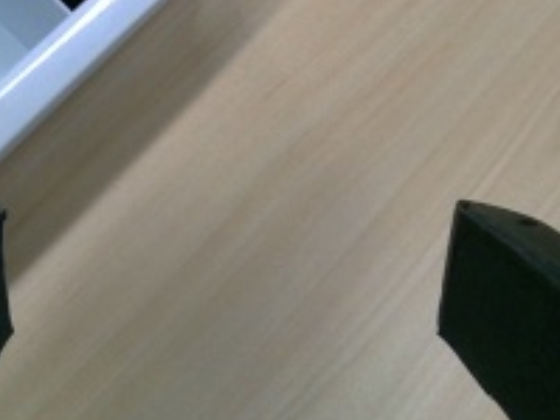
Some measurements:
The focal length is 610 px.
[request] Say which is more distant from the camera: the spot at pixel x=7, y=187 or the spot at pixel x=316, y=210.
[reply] the spot at pixel x=316, y=210
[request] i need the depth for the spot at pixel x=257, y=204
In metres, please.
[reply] 0.209m
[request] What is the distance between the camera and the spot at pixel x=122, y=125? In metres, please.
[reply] 0.192m
